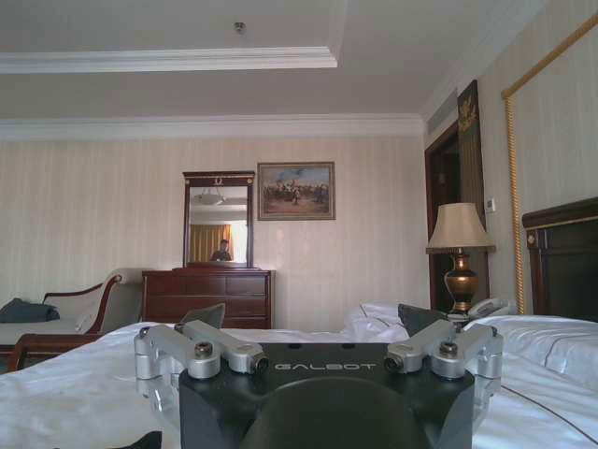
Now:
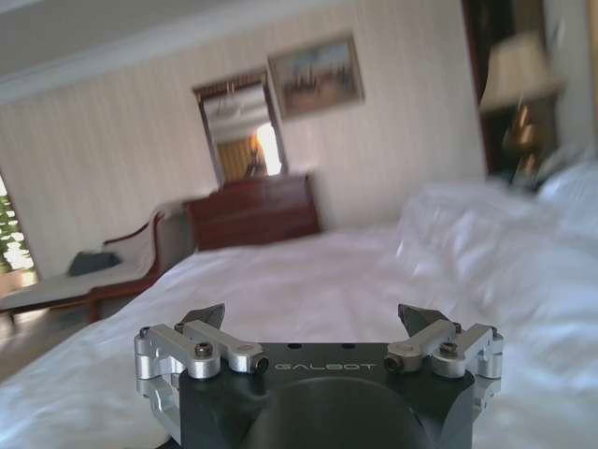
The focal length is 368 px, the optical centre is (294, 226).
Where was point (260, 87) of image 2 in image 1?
[245, 185]
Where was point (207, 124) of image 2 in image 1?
[188, 206]
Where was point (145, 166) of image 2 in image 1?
[116, 229]
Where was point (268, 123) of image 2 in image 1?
[244, 218]
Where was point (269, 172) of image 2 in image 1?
[234, 262]
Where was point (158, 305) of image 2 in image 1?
[99, 357]
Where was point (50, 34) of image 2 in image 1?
[73, 98]
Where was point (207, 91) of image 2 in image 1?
[197, 176]
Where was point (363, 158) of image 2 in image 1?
[323, 269]
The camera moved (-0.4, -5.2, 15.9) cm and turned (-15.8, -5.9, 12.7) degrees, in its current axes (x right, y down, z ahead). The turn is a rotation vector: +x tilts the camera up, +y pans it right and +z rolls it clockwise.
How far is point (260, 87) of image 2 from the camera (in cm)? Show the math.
In image 1: (245, 185)
Lens distortion: small
Without the rotation = (245, 185) rotated by (15.8, 5.9, -12.7) degrees = (261, 87)
Parallax in x = 261 − 260 = 1 px, too small to triangulate
Depth ≈ 324.3 cm
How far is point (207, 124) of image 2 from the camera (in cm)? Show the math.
In image 1: (188, 206)
Lens distortion: small
Without the rotation = (188, 206) rotated by (15.8, 5.9, -12.7) degrees = (211, 123)
Parallax in x = 211 − 207 = 4 px, too small to triangulate
Depth ≈ 336.2 cm
